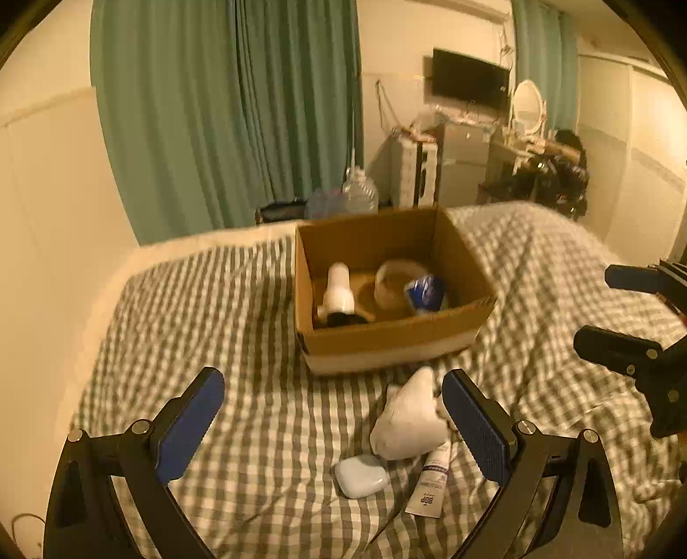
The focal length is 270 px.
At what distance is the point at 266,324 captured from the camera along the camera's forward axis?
1.206ft

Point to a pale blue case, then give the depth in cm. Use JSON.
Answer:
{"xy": [361, 476], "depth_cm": 21.5}

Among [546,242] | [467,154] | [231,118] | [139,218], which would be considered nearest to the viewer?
[546,242]

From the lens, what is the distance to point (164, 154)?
0.764 meters

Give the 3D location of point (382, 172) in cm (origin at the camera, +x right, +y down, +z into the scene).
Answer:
(30.8, -83.7, 198.5)

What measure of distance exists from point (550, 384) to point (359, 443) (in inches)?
9.59

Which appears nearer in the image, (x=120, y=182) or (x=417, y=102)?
(x=120, y=182)

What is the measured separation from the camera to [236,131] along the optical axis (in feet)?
4.796

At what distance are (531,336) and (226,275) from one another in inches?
19.32

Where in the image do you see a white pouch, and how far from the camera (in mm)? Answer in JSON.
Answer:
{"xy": [411, 419], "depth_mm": 232}

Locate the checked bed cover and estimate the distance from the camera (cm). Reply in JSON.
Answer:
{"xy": [238, 328], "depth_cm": 35.6}

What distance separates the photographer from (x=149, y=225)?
0.733 m

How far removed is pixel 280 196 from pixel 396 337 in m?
1.955

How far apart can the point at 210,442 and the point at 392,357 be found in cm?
21.9

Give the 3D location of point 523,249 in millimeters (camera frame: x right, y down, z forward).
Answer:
(300, -54, 375)

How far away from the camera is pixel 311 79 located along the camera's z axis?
1.495 metres

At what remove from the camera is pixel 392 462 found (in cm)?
23.4

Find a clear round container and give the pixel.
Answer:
(396, 284)

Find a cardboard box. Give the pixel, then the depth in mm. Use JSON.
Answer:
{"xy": [387, 341], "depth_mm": 265}

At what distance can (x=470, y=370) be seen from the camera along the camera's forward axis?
0.308 meters

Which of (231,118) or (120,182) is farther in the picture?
(231,118)

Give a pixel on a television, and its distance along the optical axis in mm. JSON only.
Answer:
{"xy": [470, 85], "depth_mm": 1554}

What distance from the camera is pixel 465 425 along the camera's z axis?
0.271ft
